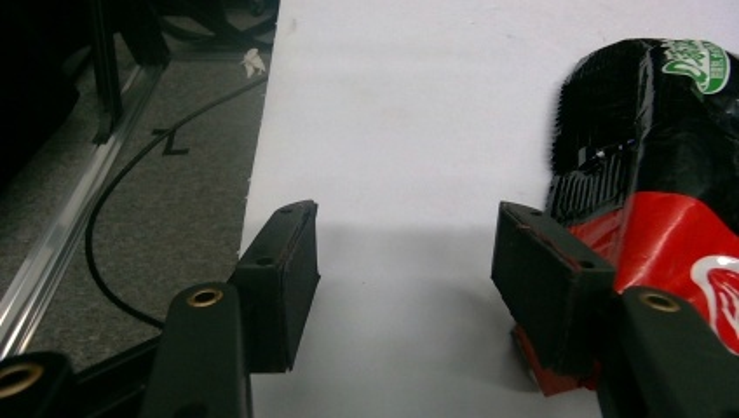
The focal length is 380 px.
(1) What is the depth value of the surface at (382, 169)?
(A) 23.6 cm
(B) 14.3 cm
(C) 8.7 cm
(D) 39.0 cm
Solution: B
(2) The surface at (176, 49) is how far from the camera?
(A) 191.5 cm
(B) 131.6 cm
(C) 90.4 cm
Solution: B
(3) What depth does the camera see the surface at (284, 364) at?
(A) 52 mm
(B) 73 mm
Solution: B
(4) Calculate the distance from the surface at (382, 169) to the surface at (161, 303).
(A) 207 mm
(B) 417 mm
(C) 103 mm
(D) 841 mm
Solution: D
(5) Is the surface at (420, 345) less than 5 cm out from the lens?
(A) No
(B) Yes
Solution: A
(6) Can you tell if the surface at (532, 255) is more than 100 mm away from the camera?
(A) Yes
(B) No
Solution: B
